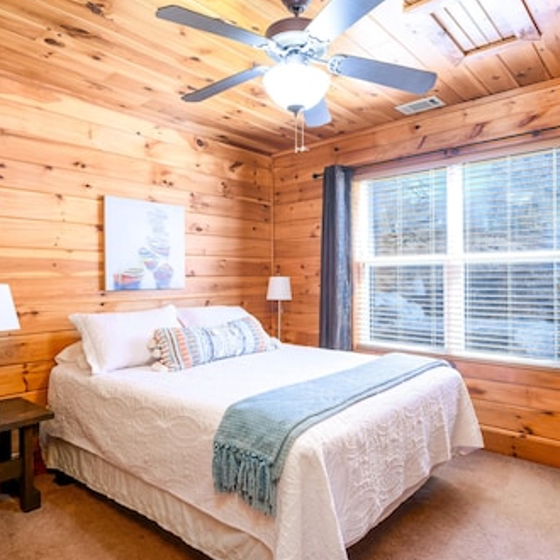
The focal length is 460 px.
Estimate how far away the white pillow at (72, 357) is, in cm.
294.5
